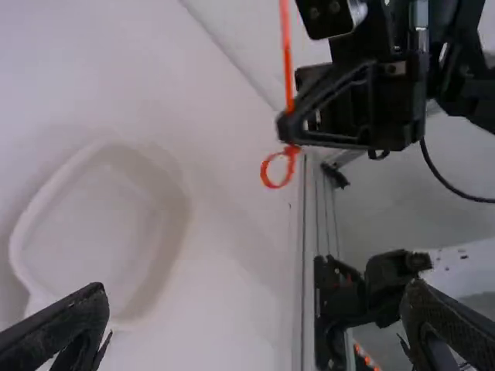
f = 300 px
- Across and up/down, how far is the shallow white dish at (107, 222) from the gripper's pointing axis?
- Left 15.8 cm, then down 10.1 cm.
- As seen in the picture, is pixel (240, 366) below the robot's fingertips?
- Yes.
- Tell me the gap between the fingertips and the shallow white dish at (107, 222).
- 27.6 cm.
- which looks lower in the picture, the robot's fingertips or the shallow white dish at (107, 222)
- The robot's fingertips.
